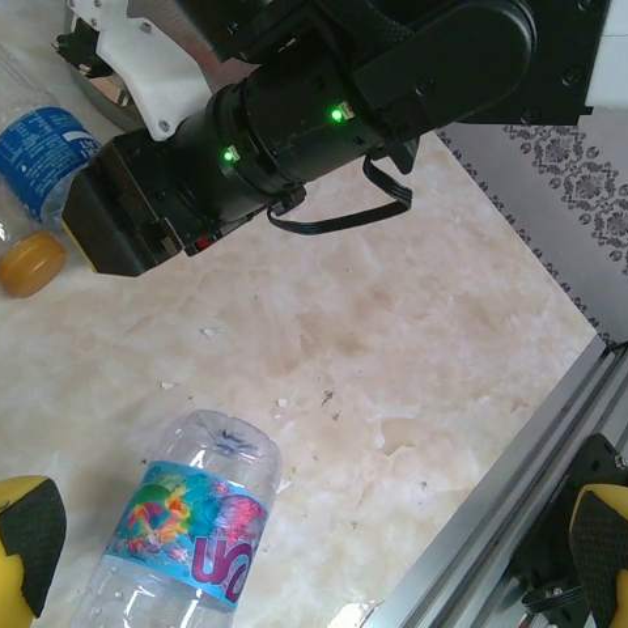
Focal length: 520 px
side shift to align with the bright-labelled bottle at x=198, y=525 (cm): left by 5.4
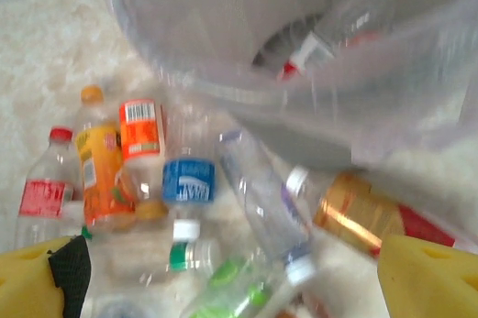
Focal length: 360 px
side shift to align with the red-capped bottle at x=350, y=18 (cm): right by 12.7
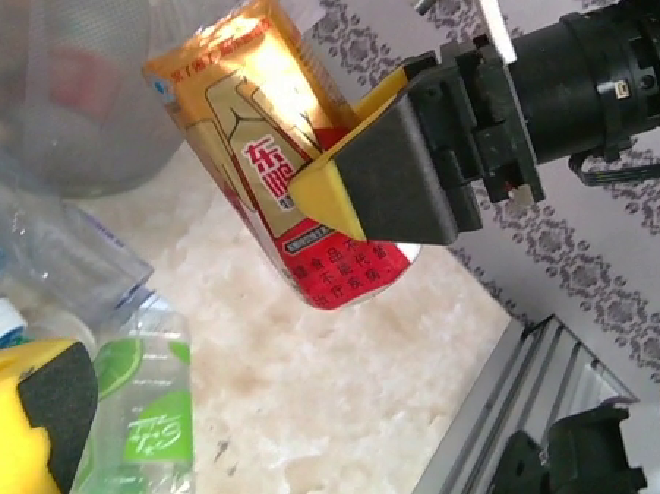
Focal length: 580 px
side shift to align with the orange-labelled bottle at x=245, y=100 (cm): left by 5.3
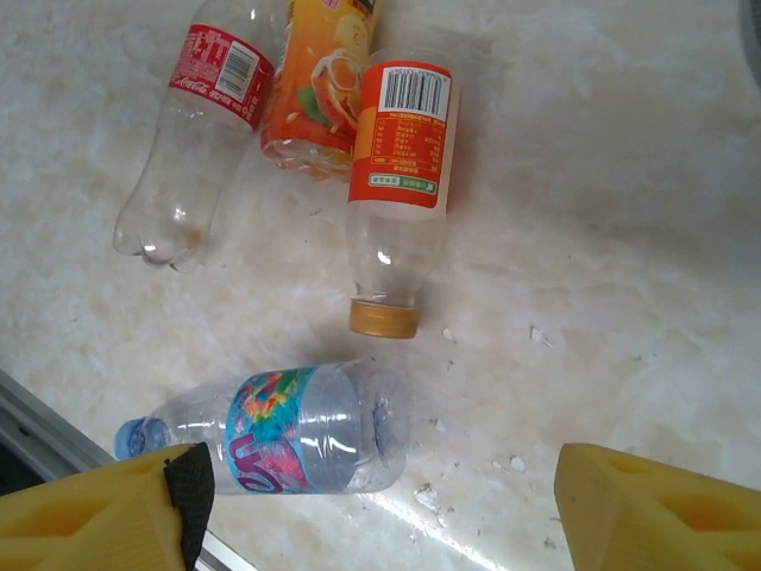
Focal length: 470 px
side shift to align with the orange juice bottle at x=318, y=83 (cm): left by 3.6
